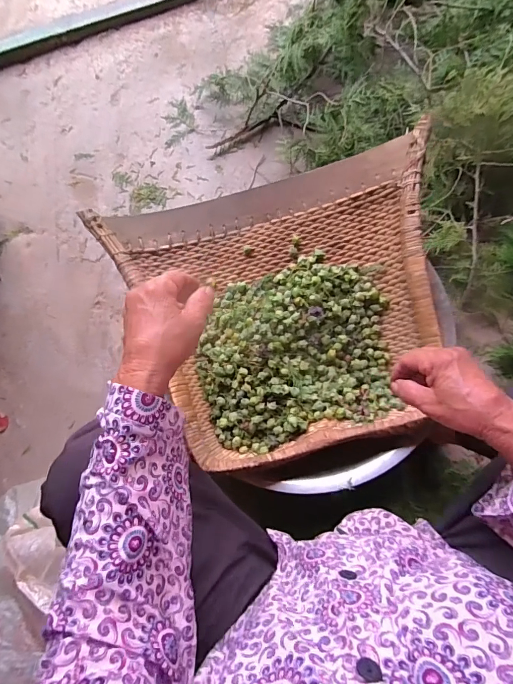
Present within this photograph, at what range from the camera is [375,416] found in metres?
0.61

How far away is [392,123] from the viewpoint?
81.8 centimetres

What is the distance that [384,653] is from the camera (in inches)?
9.77

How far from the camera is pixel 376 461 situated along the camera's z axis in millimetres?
588

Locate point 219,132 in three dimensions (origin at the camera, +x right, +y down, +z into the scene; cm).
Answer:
(-8.1, -45.6, 87.6)

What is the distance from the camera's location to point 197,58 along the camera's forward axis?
90.9 cm

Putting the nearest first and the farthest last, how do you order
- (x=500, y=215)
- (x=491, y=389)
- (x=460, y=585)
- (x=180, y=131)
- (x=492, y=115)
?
(x=460, y=585) → (x=491, y=389) → (x=492, y=115) → (x=500, y=215) → (x=180, y=131)

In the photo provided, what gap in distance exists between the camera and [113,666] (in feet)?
0.82

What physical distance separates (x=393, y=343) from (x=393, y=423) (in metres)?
0.14

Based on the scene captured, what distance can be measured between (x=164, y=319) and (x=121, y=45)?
91.8 cm

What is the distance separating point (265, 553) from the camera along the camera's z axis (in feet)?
1.38

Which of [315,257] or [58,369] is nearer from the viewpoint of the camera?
[315,257]

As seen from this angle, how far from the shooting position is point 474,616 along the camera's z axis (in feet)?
0.84

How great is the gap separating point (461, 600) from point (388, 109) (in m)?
0.87

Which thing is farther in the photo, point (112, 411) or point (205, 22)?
point (205, 22)

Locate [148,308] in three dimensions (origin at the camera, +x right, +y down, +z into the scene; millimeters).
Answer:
(-92, -29, 343)

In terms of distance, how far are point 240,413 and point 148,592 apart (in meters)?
0.32

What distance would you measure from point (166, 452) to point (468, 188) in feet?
2.35

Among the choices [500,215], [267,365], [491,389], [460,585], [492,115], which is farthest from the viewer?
[500,215]

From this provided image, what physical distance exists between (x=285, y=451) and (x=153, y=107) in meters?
0.81

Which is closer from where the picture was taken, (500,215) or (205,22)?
(500,215)

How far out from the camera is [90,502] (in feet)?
1.00

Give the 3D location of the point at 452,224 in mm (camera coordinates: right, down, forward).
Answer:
(350, -210, 718)
